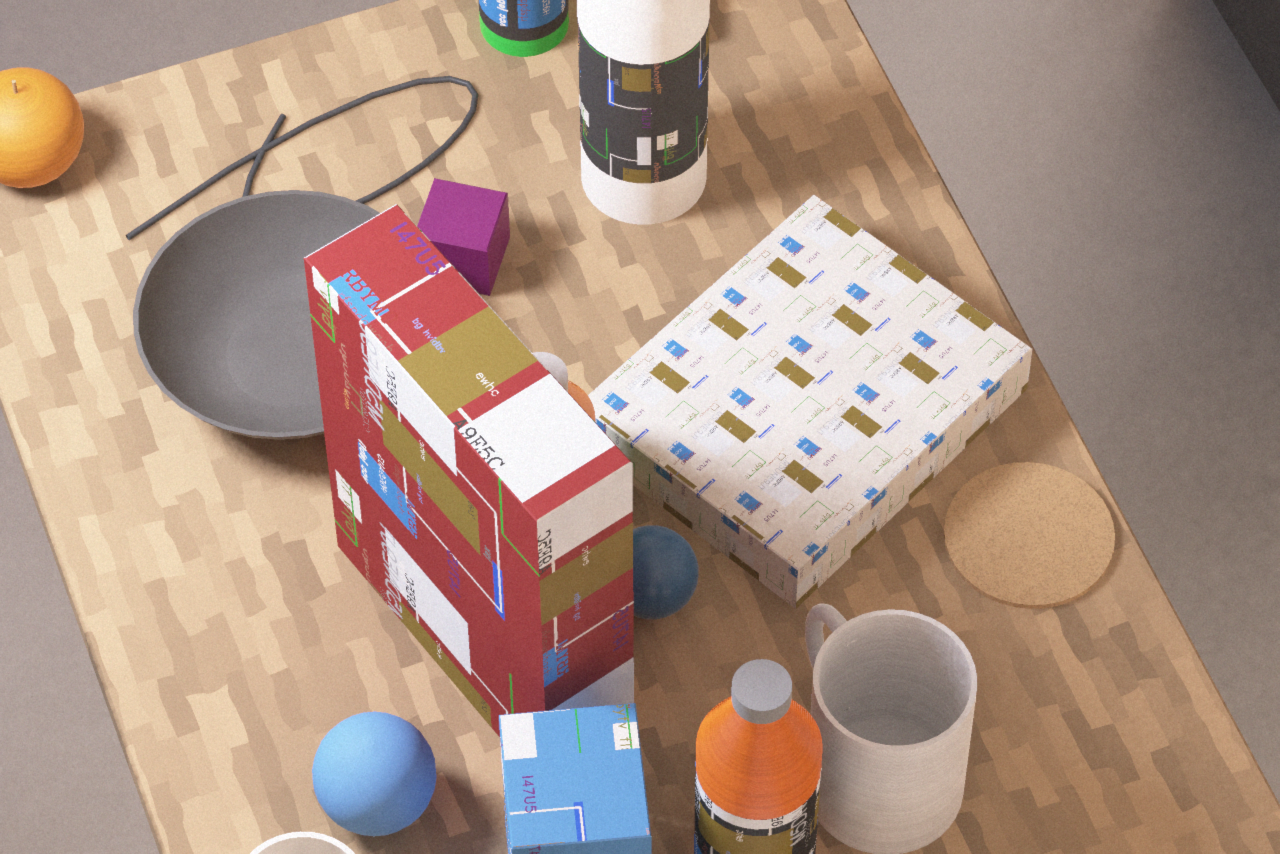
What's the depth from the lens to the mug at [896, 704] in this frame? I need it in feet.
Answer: 7.2 ft or so.
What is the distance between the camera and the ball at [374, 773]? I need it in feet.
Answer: Around 7.0 ft.
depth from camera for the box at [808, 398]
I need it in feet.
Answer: It's roughly 7.5 ft from the lens.
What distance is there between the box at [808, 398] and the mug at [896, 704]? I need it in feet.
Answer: They're about 0.6 ft apart.
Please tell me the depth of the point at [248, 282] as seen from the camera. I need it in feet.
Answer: Depth: 7.8 ft.
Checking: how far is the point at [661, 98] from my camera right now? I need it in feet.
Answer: It's roughly 7.6 ft from the lens.
